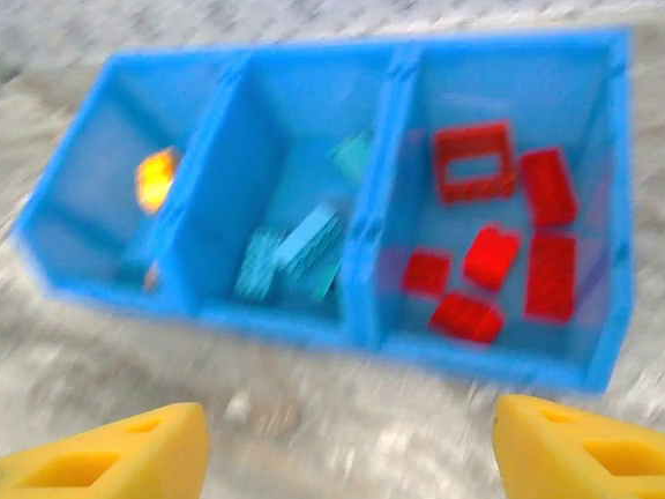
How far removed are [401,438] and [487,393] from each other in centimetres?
7.3

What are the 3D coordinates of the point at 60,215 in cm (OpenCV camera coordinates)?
(-24.5, -3.1, 41.0)

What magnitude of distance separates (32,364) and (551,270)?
49.2cm

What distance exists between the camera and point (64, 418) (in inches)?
16.57

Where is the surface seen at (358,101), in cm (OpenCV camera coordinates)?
(2.4, -13.4, 40.5)

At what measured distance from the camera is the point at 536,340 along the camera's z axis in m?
0.331

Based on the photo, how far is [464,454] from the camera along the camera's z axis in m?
0.318

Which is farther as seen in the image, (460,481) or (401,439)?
(401,439)

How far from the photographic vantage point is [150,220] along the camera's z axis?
1.607 feet

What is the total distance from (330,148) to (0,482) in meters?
0.424

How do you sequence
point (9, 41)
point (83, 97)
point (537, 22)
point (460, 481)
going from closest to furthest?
point (460, 481), point (537, 22), point (83, 97), point (9, 41)

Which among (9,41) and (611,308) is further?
(9,41)

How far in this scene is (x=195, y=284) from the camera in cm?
35.9

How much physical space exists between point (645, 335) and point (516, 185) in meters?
0.153

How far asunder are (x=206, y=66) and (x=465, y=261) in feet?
0.956

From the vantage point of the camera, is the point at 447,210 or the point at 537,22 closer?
the point at 447,210

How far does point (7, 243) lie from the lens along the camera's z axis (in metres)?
0.545

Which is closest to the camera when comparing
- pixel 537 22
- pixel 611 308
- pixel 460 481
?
pixel 611 308

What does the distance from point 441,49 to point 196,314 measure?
281 millimetres

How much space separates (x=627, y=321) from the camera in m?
0.232

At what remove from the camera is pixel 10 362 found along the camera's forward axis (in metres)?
0.467

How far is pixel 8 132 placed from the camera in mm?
643

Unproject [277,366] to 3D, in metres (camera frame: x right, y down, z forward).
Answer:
(-0.046, 0.100, 0.385)
